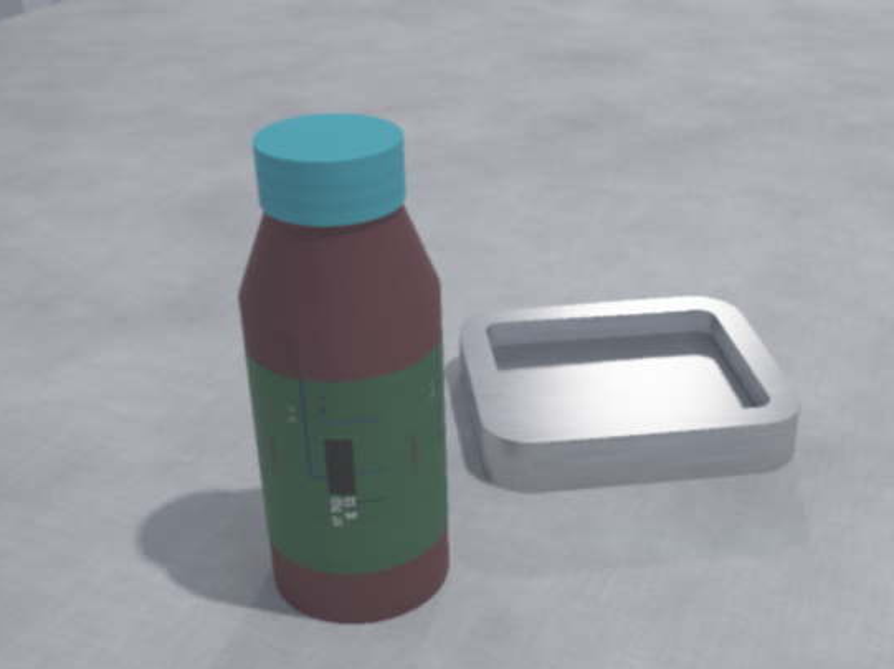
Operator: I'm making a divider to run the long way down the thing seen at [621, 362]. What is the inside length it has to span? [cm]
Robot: 7
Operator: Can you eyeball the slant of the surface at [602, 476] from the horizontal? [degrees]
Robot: 90
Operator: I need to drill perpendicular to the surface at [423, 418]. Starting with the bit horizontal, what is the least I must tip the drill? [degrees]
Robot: 0
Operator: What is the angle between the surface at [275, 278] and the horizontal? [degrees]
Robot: 68
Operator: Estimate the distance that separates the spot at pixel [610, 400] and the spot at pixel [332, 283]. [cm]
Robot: 13
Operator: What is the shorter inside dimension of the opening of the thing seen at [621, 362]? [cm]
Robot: 6
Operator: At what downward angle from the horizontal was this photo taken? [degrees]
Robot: 28
